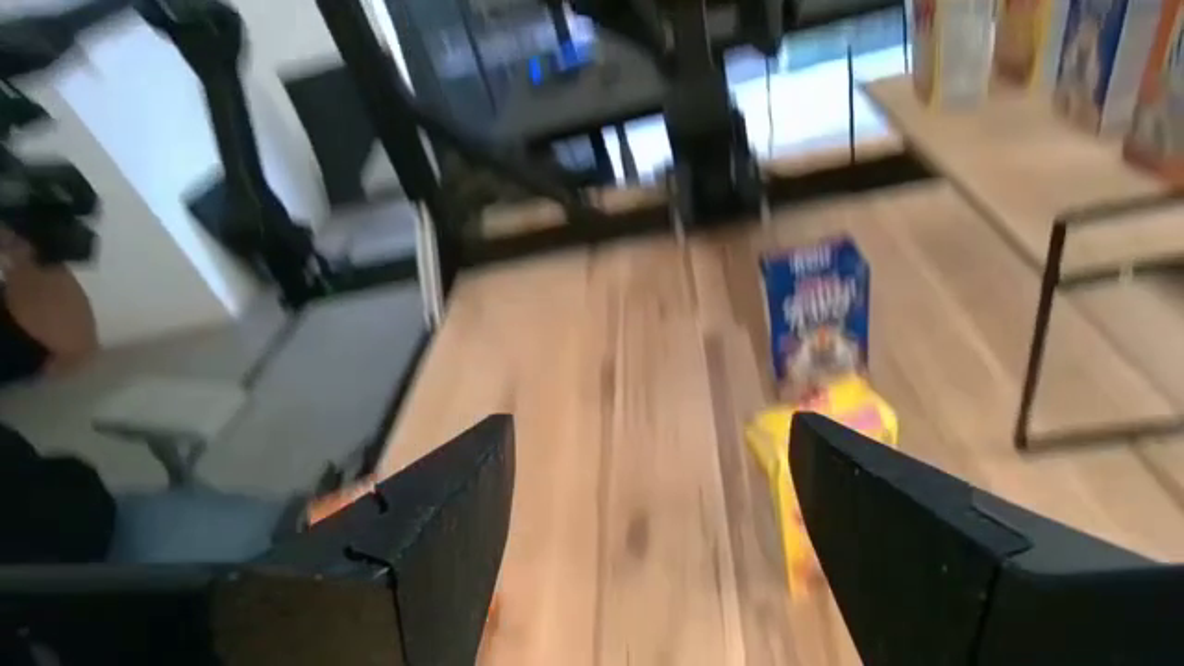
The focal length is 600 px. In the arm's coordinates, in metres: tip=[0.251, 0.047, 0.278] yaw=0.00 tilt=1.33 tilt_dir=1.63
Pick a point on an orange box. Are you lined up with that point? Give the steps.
Orange box: at (1153, 148)
Going straight down, the gripper lands: below the image
Offset right in the image ≈ 0.309 m
Offset up in the image ≈ 0.290 m
Image right, in the arm's axes = (cos(yaw), sin(yaw)) = (cos(0.00), sin(0.00)) = (1.000, 0.000)
Image up, in the arm's axes = (-sin(yaw), cos(yaw)) = (0.000, 1.000)
Move = offset right × image right + offset up × image up = 0.309 × (1.000, 0.000) + 0.290 × (0.000, 1.000) = (0.309, 0.290) m
New position = tip + move = (0.251, 0.047) + (0.309, 0.290) = (0.560, 0.337) m
Distance to move = √(0.309² + 0.290²) = 0.424 m
Lined up (within 0.02 m)? 0.424 ≥ 0.02, so no
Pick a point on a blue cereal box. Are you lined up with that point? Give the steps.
Blue cereal box: at (816, 276)
Going straight down, the gripper lands: below the image
Offset right in the image ≈ 0.104 m
Offset up in the image ≈ 0.300 m
Image right, in the arm's axes = (cos(yaw), sin(yaw)) = (cos(0.00), sin(0.00)) = (1.000, 0.000)
Image up, in the arm's axes = (-sin(yaw), cos(yaw)) = (0.000, 1.000)
Move = offset right × image right + offset up × image up = 0.104 × (1.000, 0.000) + 0.300 × (0.000, 1.000) = (0.104, 0.300) m
New position = tip + move = (0.251, 0.047) + (0.104, 0.300) = (0.355, 0.347) m
Distance to move = √(0.104² + 0.300²) = 0.318 m
Lined up (within 0.02 m)? 0.318 ≥ 0.02, so no
